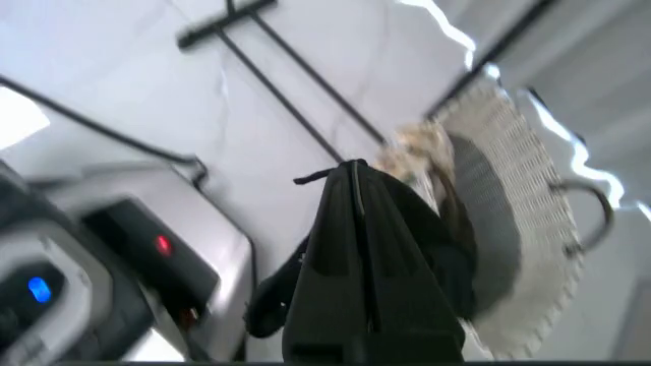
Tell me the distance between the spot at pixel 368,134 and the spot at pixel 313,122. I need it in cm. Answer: Around 19.3 centimeters.
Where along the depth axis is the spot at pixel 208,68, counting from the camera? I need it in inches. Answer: The depth is 42.1 inches.
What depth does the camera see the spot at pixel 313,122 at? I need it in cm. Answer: I'd say 109.6 centimeters.
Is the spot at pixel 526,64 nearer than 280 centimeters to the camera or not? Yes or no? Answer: yes
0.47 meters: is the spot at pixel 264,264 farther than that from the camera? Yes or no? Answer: yes
